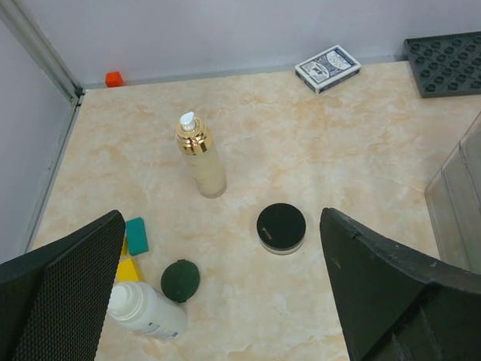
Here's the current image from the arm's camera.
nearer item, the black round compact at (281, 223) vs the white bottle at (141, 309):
the white bottle
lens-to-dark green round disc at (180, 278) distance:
435 millimeters
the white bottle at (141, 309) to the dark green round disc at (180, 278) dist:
143 millimeters
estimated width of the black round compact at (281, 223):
60 millimeters
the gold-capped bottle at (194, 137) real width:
39 millimeters
